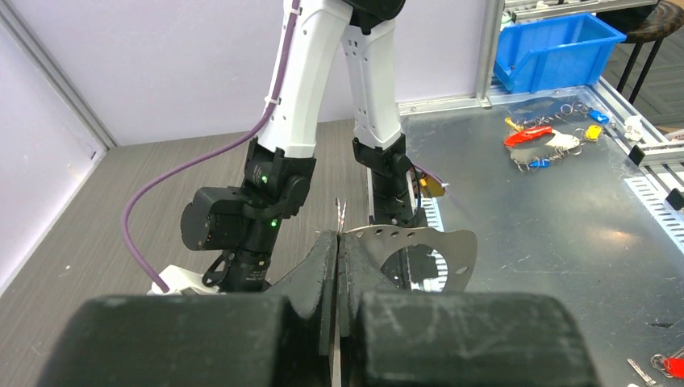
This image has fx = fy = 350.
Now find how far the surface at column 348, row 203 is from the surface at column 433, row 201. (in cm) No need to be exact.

About 16 cm.

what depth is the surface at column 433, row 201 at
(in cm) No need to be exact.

About 66 cm.

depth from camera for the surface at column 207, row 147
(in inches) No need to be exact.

About 35 in.

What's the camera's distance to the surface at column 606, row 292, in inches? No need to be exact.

About 19 in.

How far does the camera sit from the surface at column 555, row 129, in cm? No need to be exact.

About 74 cm.

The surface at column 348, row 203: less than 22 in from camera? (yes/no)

No.

